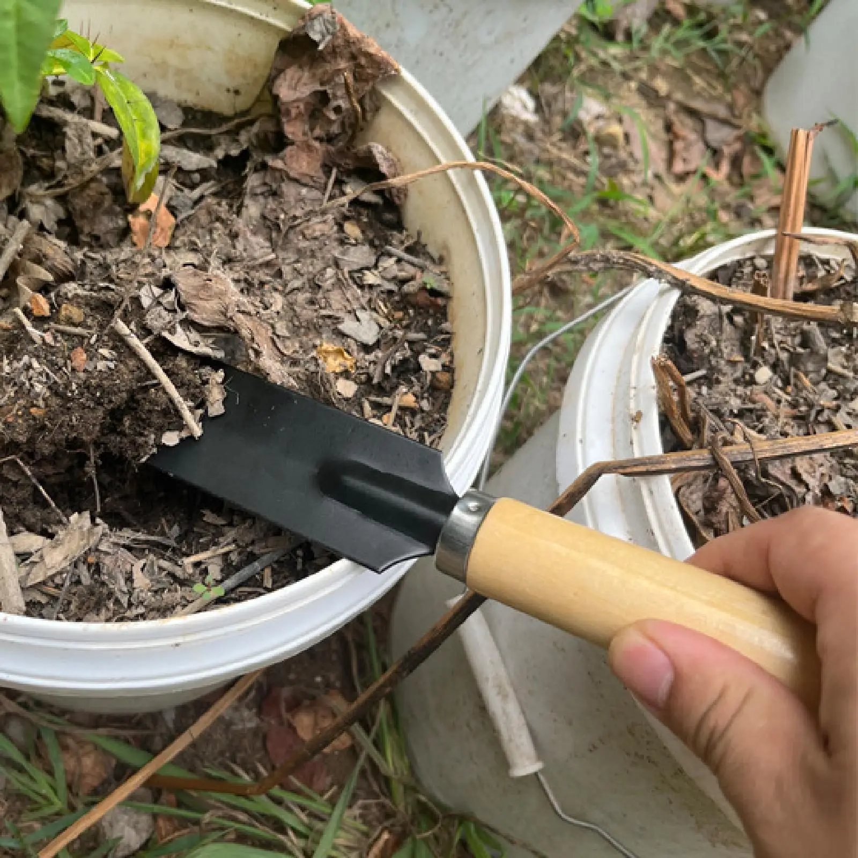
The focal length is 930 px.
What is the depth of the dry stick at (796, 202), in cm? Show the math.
Edges: (804, 128), (780, 298)
Real size ~ 6.5 cm
Apparent size = sqrt((804 - 780)**2 + (298 - 128)**2) = 172 px
Distance = focal length * real size / apparent size = 930 * 6.5 / 172 = 35.1 cm
